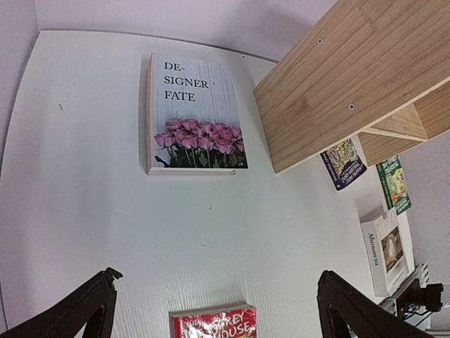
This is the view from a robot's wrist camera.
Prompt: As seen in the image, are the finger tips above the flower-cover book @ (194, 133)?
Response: No.

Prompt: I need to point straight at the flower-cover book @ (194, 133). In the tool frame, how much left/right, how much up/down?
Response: Left 3.8 cm / down 2.6 cm.

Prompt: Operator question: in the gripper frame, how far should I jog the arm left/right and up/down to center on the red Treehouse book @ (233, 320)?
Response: Right 2.3 cm / down 26.2 cm.

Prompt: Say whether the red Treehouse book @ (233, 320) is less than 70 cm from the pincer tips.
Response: Yes.

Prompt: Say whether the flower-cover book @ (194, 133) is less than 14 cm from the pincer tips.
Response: No.

